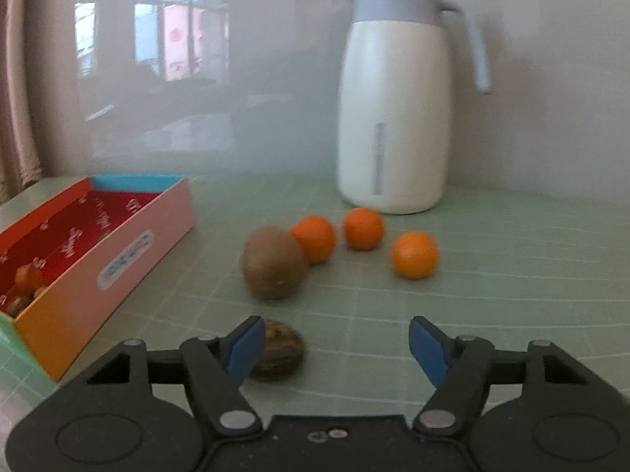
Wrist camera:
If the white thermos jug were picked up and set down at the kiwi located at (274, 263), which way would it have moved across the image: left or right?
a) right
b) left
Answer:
b
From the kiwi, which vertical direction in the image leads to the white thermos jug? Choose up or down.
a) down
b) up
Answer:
b
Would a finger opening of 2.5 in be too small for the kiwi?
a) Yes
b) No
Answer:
b
